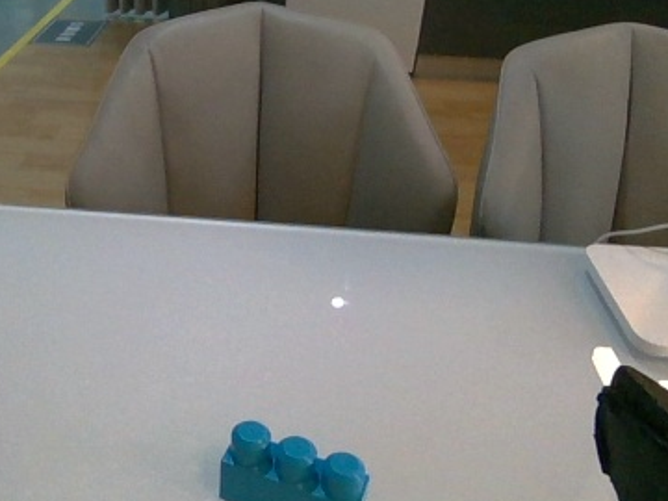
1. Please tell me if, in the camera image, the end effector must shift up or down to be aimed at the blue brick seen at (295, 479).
down
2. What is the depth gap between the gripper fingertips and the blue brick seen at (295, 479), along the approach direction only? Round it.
approximately 0.25 metres
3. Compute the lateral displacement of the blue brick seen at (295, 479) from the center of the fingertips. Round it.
0.04 metres to the right
